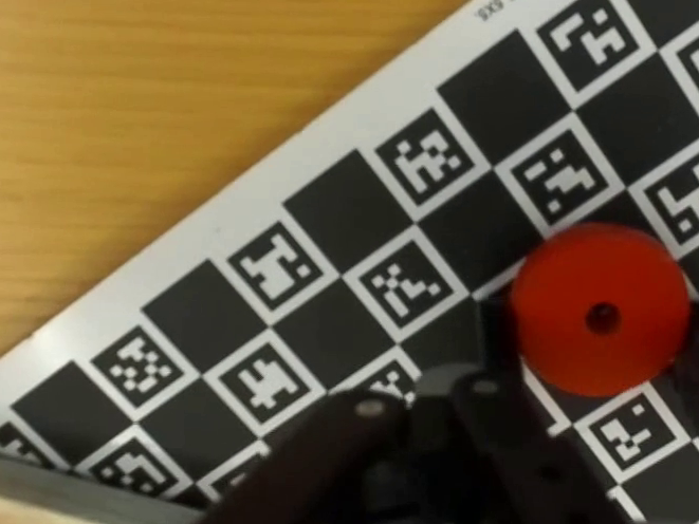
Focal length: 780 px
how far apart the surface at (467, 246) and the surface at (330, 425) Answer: Roughly 6.1cm.
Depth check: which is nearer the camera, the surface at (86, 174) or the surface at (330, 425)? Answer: The surface at (330, 425).
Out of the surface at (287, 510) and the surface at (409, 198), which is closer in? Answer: The surface at (287, 510).
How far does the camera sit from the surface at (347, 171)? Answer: Roughly 16.1cm.
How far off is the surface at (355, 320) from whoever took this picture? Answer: Roughly 17.2cm.
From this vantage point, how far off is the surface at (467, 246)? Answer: Roughly 16.3cm.
